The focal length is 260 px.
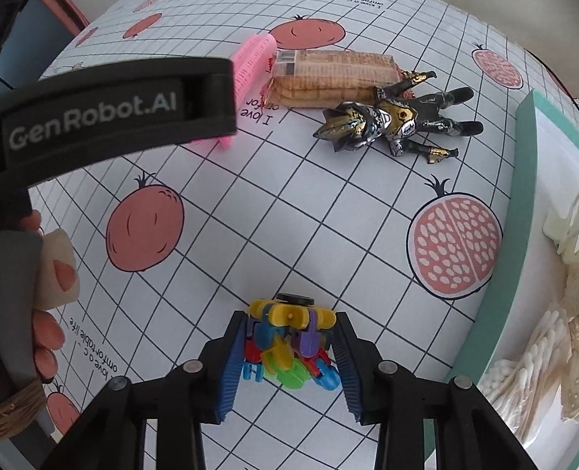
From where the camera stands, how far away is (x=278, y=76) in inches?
6.22

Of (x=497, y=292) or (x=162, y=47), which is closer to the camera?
(x=497, y=292)

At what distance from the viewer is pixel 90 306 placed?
0.495 feet

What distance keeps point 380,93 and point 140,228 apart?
7.18 inches

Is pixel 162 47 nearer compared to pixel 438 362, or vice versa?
pixel 438 362

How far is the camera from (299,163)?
0.500 ft

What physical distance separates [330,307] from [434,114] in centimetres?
13.5

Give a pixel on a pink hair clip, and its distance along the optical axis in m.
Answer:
(250, 62), 0.158 m

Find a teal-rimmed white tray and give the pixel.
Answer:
(514,248)

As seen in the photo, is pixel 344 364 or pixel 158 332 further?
pixel 158 332

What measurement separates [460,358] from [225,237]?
0.15 meters

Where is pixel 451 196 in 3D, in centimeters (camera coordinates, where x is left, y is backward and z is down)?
(-9.8, -13.4, -2.5)

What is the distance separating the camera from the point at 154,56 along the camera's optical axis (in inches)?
8.77

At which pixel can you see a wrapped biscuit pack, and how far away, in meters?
[332,74], 0.149 meters

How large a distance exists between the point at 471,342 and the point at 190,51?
13.39 inches

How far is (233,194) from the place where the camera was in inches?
6.05

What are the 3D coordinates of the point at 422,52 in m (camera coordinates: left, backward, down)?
(-0.120, -0.168, -0.168)

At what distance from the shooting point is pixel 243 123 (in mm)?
167

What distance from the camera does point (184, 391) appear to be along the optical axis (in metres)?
0.06

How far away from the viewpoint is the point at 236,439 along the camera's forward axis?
0.378ft
